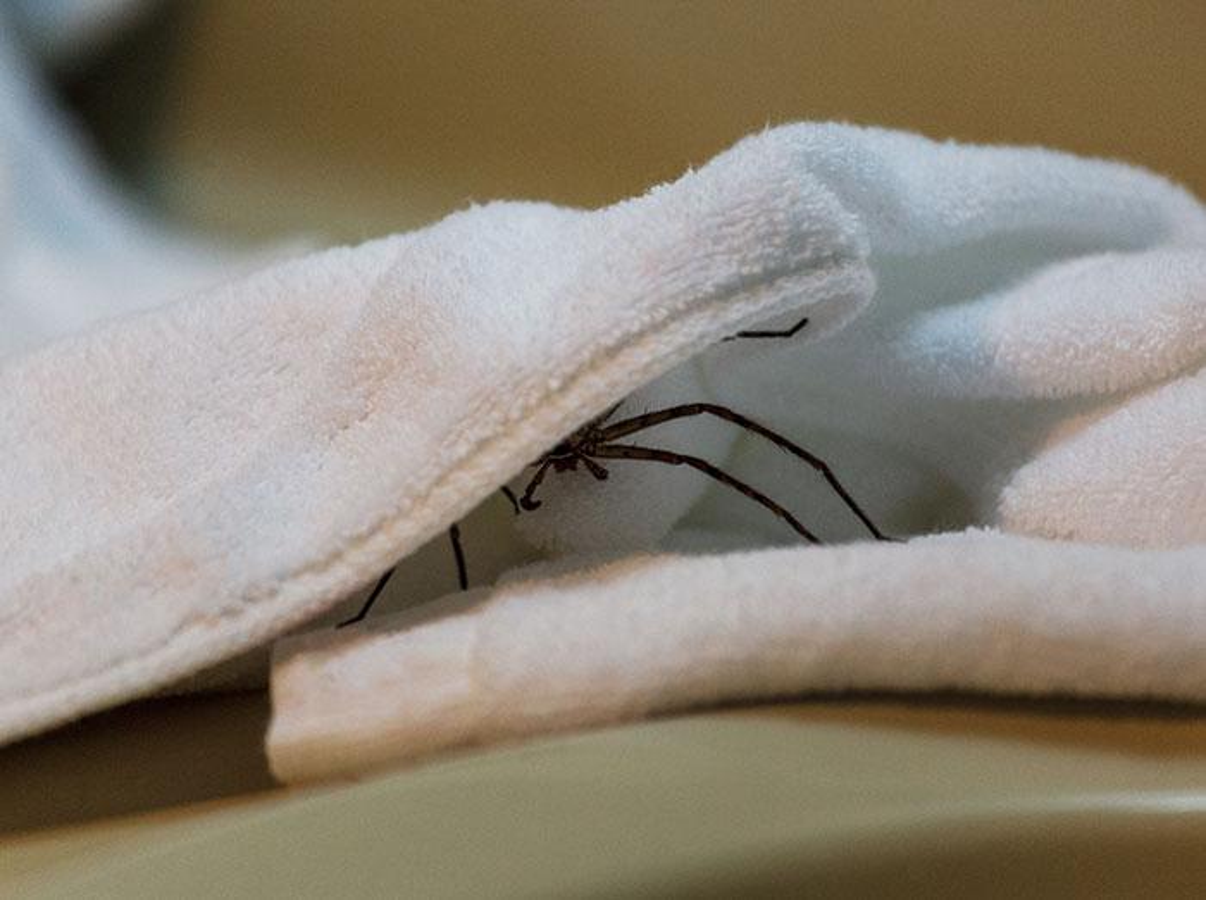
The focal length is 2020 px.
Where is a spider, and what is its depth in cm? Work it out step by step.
Position in the image: (607, 449)
Endpoints: (338, 625), (803, 449)
Apparent size = √((803 - 338)² + (625 - 449)²) = 497 px
Actual size ≈ 7.3 cm
Depth = focal length × actual size / apparent size = 2020 × 7.3 / 497 = 29.7 cm
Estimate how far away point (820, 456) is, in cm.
32.9
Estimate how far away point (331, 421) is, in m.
0.293
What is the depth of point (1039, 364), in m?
0.315
